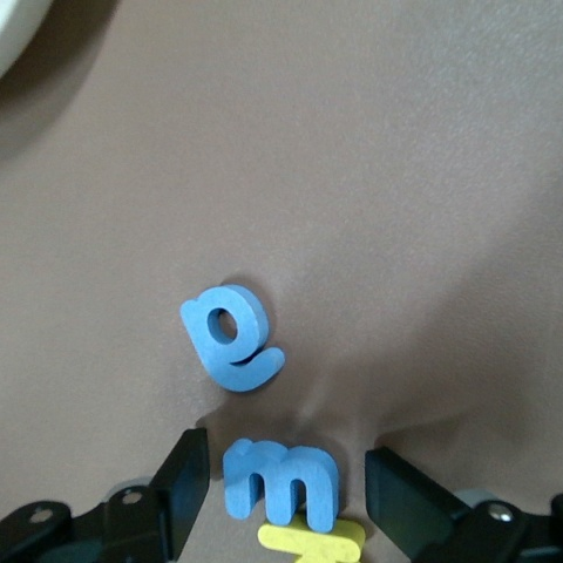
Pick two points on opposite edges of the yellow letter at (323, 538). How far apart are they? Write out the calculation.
Actual span ≈ 3.4 cm
Edges: (258, 538), (365, 538)
Span in the image = 365 - 258 = 107 px
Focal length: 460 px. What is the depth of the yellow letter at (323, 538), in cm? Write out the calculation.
Depth = focal length · actual span / span in the image = 460 · 3.4 / 107 = 14.6 cm
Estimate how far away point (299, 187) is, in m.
0.133
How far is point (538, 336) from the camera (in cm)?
12.1
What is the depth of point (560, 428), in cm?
12.3
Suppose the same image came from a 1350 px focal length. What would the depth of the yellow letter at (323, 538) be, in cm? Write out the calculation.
Depth = focal length · actual span / span in the image = 1350 · 3.4 / 107 = 42.9 cm
